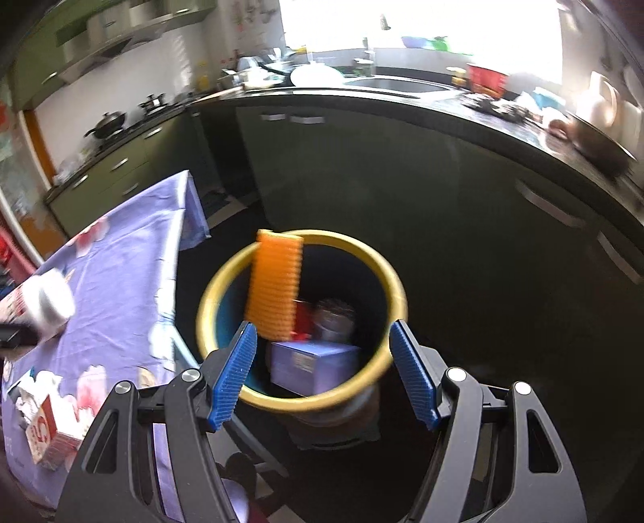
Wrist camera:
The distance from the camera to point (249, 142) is 947 millimetres.
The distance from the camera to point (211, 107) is 1008 millimetres.
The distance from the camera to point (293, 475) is 584 millimetres.
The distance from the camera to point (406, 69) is 731 millimetres.
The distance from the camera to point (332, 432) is 439 millimetres.
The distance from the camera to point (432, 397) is 66 millimetres.
